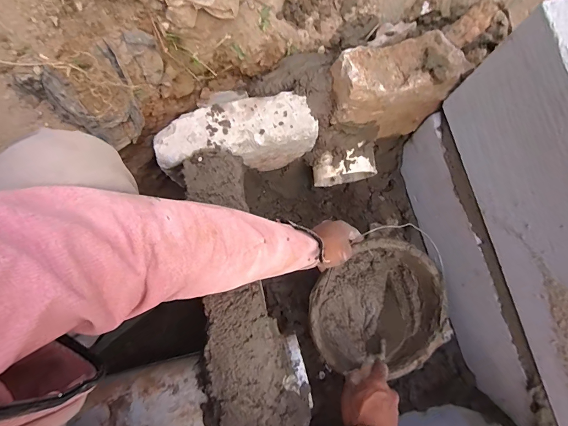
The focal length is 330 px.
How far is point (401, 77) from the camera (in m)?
0.481
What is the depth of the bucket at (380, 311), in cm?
58.5
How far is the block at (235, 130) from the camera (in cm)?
56.1
